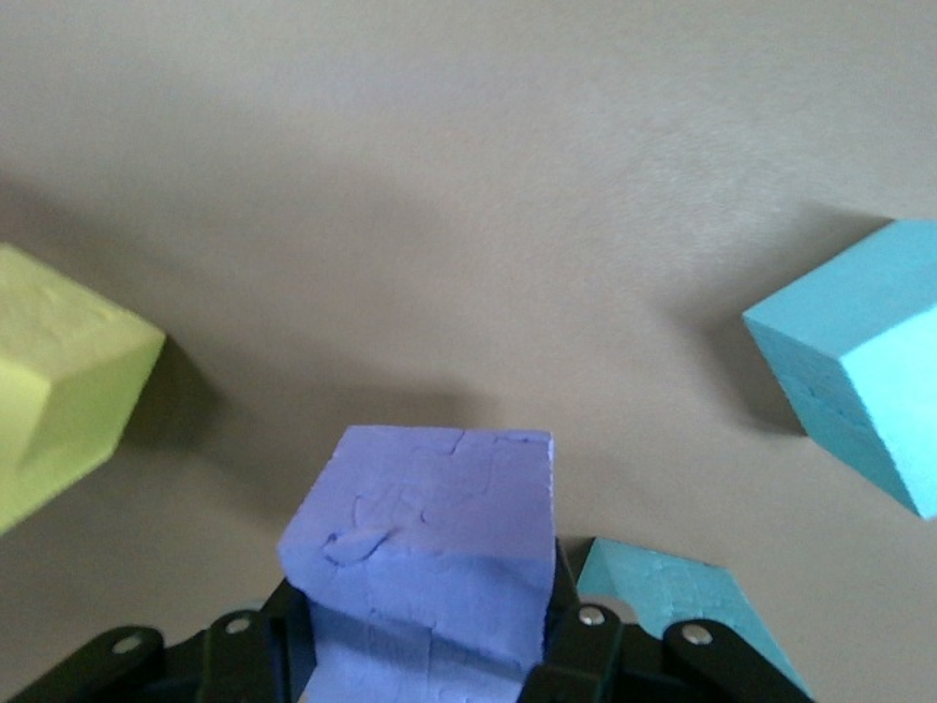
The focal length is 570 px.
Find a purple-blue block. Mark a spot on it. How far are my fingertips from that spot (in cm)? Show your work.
Where the fingertips would meet: at (434, 560), depth ~ 16.4 cm
Purple-blue block: at (420, 527), depth ~ 12.2 cm
Forward = object depth - fingertip depth = 12.2 - 16.4 = -4.2 cm
Right of the fingertips ~ 0.0 cm
Down from the fingertips ~ -2.2 cm
Distance = sqrt(forward**2 + right**2 + down**2) = sqrt((-4.2)**2 + 0.0**2 + (-2.2)**2) = 4.7 cm
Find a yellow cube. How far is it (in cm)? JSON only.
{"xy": [79, 355], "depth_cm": 17.0}
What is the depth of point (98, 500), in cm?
22.6
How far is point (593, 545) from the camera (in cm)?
22.4
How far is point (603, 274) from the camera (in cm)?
19.8
